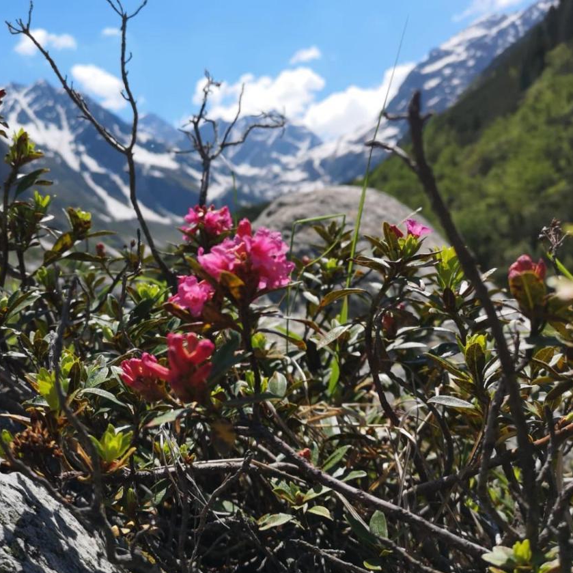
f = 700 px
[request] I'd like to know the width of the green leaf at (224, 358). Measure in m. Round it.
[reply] 0.01m.
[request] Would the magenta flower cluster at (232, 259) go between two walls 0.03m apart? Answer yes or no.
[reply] No.
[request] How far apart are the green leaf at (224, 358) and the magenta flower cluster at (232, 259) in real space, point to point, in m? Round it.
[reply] 0.05m.
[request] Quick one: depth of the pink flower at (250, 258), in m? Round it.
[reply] 0.34m.
